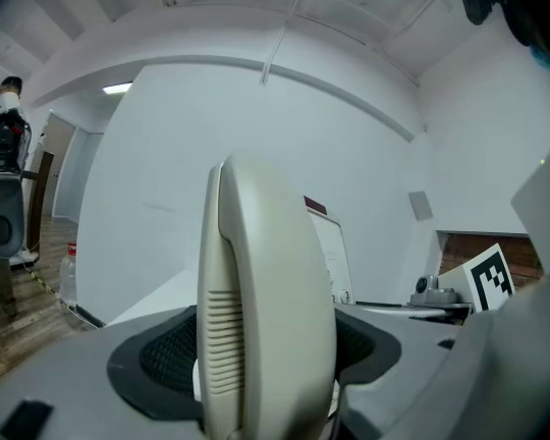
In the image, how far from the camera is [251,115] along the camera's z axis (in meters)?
0.83

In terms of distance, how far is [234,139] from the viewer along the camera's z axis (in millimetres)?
804

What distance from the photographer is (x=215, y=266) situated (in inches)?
3.07

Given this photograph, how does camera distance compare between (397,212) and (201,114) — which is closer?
(201,114)

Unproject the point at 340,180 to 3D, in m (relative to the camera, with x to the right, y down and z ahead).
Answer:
(0.401, -0.241, 0.909)

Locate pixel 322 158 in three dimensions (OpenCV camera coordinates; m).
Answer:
(0.288, -0.371, 0.895)

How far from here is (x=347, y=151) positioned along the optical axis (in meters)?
0.94

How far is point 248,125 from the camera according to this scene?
823mm

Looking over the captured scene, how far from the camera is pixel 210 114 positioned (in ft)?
2.58

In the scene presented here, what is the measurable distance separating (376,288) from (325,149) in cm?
98.5

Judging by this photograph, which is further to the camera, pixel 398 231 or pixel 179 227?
pixel 398 231

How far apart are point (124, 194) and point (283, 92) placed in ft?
3.92

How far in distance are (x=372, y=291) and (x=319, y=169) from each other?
0.88 meters

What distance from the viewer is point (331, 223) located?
0.561 ft

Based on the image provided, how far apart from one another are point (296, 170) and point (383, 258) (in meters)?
0.83

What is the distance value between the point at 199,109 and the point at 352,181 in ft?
3.45

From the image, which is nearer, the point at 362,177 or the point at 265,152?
the point at 265,152

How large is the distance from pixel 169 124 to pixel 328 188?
40.85 inches

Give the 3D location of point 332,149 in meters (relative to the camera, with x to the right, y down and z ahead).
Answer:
(0.364, -0.444, 0.913)

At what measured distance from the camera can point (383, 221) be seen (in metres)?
0.96

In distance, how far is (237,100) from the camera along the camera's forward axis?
82.2 centimetres
